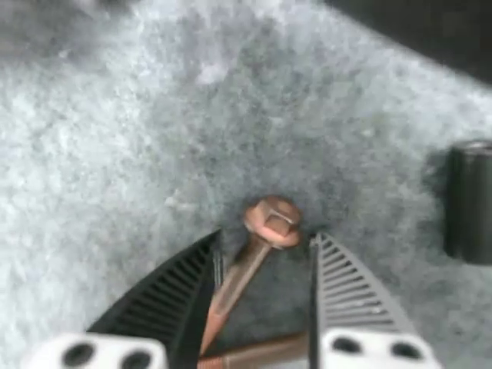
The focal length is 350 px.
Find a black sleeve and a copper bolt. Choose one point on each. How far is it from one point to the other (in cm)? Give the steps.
Black sleeve: at (469, 201), depth ≈ 11.1 cm
Copper bolt: at (246, 270), depth ≈ 13.0 cm
Difference in the image plane ≈ 7.6 cm
Depth difference = 13.0 − 11.1 = 1.9 cm
Total distance = √(difference in the image plane² + depth difference²) = √(7.6² + 1.9²) = 7.8 cm
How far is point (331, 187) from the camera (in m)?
0.13
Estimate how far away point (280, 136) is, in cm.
12.7
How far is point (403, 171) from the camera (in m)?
0.12
